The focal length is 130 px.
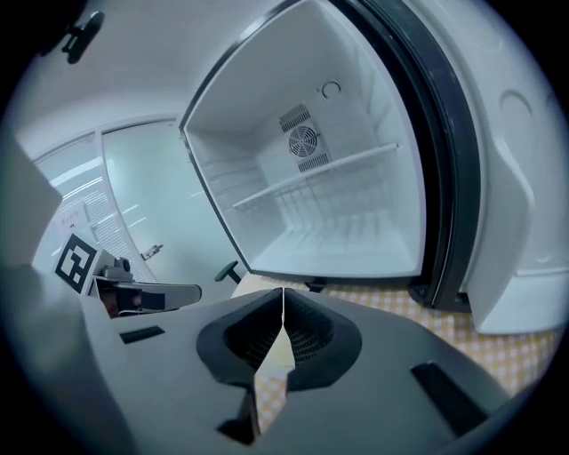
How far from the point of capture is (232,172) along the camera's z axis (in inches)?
13.60

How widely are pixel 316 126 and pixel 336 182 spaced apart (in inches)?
6.16

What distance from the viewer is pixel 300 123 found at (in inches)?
12.24

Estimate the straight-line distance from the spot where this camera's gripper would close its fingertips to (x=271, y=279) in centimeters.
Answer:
29.9

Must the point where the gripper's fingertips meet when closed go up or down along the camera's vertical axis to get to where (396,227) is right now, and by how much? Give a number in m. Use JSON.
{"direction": "up", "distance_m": 0.047}

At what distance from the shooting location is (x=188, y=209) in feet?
3.92

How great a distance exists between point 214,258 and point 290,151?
1380mm

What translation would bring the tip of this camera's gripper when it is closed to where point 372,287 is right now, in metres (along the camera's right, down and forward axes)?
(0.170, 0.064, 0.108)

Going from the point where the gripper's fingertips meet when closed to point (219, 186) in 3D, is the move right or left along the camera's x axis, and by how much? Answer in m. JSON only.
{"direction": "left", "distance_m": 0.159}

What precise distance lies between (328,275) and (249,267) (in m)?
0.23

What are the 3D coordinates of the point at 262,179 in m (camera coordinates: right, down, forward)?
(-0.075, -0.154, 0.435)

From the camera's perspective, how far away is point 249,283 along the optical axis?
1.338 feet

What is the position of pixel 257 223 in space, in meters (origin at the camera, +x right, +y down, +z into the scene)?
(-0.082, -0.005, 0.393)

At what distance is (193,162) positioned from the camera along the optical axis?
11.03 inches

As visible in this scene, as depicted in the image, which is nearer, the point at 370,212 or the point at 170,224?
the point at 370,212

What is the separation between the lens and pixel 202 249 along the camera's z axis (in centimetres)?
125.8

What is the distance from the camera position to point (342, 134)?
0.28 meters

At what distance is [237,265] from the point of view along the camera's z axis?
110.8cm

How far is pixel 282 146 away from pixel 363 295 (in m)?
0.42

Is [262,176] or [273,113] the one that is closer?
[273,113]

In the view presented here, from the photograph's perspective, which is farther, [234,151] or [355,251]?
[234,151]

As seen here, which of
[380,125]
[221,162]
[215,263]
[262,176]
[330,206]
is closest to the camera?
[380,125]

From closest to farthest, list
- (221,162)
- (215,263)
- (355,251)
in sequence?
(355,251)
(221,162)
(215,263)

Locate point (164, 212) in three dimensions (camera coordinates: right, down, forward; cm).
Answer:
(-113.3, -11.4, 101.0)

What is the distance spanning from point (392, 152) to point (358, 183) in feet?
0.59

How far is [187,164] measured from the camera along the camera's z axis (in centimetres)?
120.9

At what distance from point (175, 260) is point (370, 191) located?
1.50 metres
